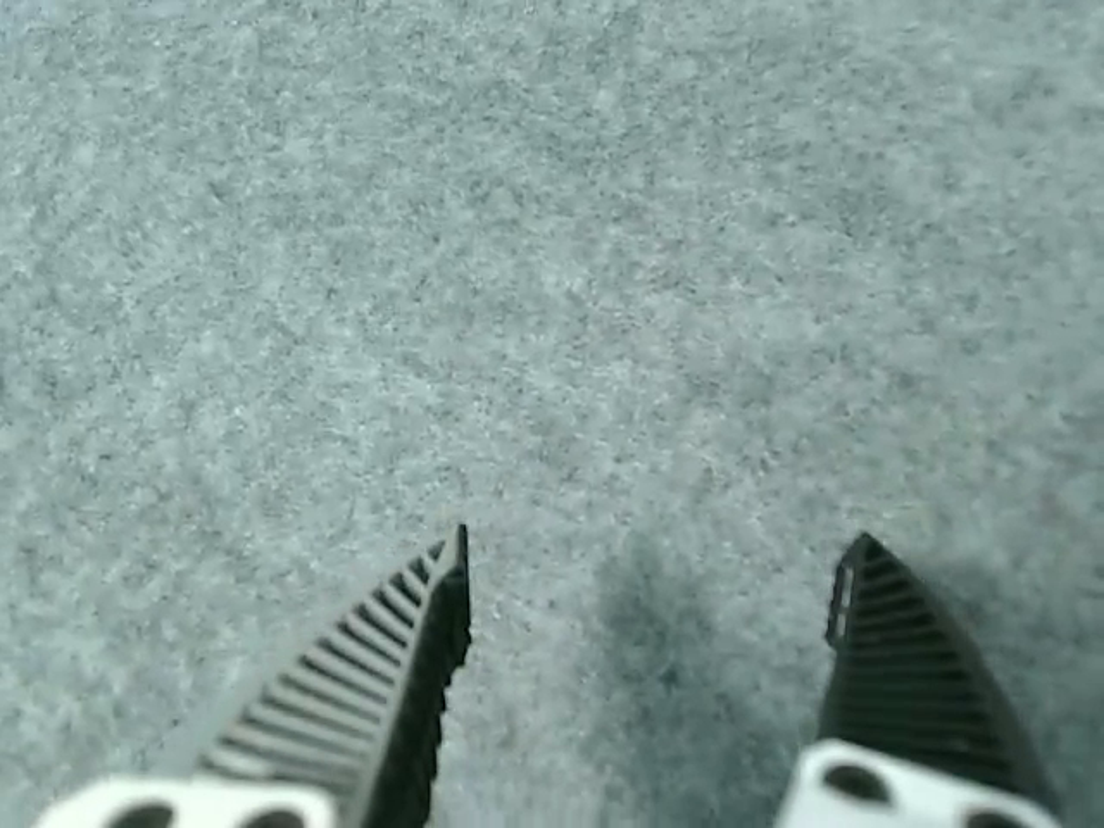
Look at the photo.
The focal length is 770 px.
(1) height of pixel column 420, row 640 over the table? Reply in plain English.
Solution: Pixel column 420, row 640 is 6.3 centimeters above the table.
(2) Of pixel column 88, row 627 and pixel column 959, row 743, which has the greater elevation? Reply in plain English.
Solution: The one that's higher is pixel column 959, row 743.
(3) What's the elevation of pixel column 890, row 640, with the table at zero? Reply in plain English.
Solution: Pixel column 890, row 640 is 5.2 centimeters above the table.
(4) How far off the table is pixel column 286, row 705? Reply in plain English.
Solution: Relative to the table, the height of pixel column 286, row 705 is 7.4 centimeters.
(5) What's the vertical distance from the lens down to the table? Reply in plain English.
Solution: The lens's height over the table is 15.8 centimeters.
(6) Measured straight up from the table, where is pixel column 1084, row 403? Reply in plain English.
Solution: Measured up from the table, pixel column 1084, row 403 is at 0.0 centimeters.
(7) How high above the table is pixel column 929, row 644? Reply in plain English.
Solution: Relative to the table, the height of pixel column 929, row 644 is 5.1 centimeters.
